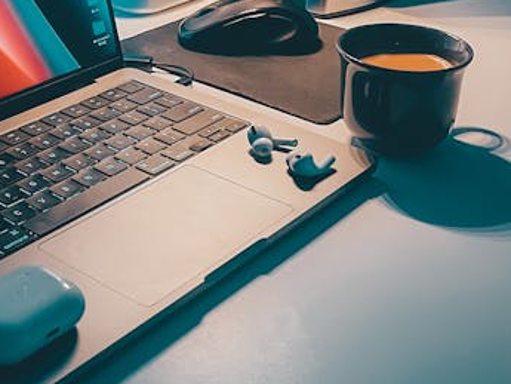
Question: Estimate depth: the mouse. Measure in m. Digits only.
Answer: 1.119

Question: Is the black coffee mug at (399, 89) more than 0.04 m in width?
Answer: yes

